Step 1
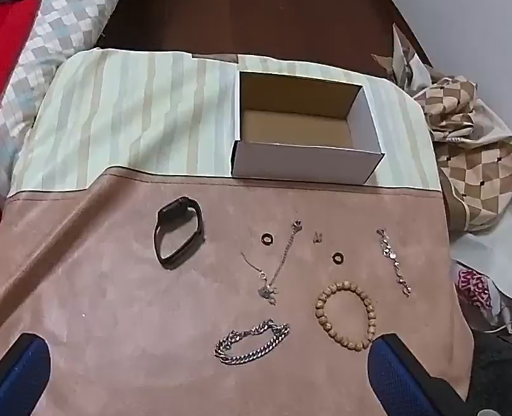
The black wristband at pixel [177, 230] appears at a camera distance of 430 mm.
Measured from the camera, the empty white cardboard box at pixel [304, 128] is 532 mm away.
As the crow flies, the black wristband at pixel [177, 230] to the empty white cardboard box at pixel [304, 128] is 231 mm.
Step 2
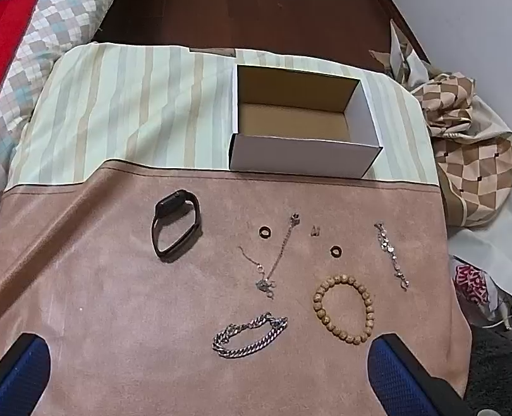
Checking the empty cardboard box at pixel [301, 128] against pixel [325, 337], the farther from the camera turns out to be the empty cardboard box at pixel [301, 128].
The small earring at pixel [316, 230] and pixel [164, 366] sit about 229 mm from each other.
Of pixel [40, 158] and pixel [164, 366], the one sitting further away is pixel [40, 158].
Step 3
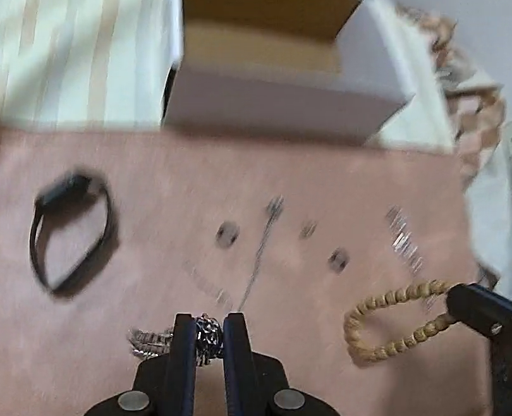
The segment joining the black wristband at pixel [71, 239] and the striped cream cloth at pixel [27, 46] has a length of 172 mm.
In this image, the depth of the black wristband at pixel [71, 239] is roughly 233 mm.
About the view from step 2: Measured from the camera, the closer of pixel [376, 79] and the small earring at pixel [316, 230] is the small earring at pixel [316, 230].
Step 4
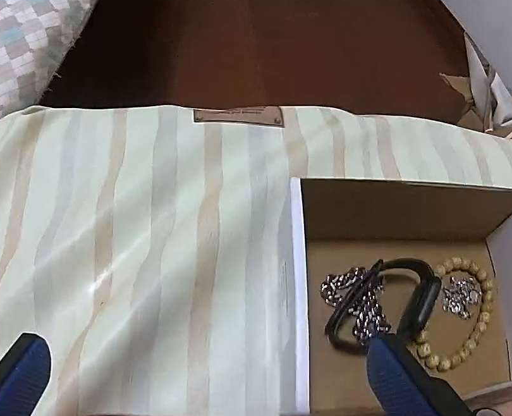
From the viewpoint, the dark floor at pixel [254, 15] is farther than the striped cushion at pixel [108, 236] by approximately 915 mm.
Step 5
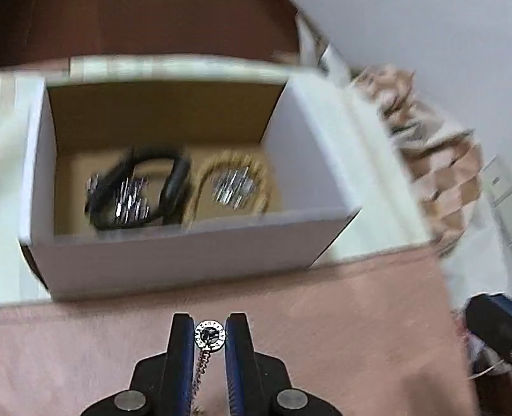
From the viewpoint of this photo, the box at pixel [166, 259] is 200 mm away.
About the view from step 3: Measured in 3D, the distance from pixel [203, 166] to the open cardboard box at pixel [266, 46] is 147 mm.
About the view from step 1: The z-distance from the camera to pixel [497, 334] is 775 mm.
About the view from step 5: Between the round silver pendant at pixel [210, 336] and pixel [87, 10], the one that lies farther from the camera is pixel [87, 10].
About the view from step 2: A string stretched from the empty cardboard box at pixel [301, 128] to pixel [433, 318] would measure 303 mm.
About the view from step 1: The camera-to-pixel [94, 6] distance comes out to 634 mm.
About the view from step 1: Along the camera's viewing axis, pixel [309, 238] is 452 mm out.
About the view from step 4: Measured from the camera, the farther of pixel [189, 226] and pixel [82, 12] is pixel [82, 12].
